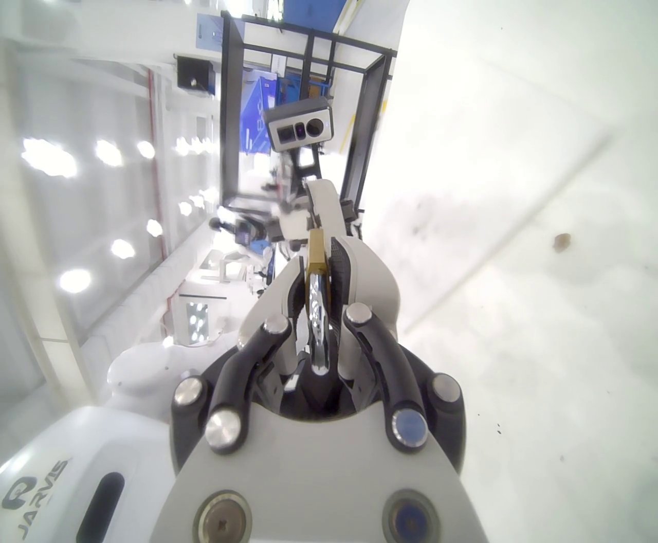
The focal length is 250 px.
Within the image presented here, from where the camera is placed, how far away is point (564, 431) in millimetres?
148

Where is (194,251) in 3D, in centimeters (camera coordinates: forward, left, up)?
(549.0, 288.3, 27.0)

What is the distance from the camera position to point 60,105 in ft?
8.881

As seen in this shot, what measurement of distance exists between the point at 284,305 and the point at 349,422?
0.047m

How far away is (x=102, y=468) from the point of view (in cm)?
23.3

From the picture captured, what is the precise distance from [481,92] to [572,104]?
0.110 m

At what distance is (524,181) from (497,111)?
84 mm

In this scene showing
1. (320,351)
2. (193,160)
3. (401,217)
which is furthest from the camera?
(193,160)

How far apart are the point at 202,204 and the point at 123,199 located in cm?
195.9

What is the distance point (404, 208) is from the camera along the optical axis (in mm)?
393

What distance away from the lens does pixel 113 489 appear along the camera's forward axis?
225 mm

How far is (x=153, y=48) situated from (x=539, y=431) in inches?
177.04

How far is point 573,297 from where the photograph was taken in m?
0.155

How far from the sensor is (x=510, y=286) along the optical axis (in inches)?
7.99

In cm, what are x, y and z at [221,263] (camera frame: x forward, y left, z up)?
(550.4, 227.2, 0.5)

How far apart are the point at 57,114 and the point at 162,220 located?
91.18 inches

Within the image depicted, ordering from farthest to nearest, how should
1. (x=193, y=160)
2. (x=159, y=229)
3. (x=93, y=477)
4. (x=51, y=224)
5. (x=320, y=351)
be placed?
(x=193, y=160) → (x=159, y=229) → (x=51, y=224) → (x=93, y=477) → (x=320, y=351)

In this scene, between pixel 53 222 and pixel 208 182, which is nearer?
pixel 53 222

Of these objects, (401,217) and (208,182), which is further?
(208,182)

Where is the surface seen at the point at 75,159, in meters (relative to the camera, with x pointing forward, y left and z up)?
(3.029, 3.242, 1.362)

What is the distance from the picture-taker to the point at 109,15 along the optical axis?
2.563 meters

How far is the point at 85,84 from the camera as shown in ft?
9.703
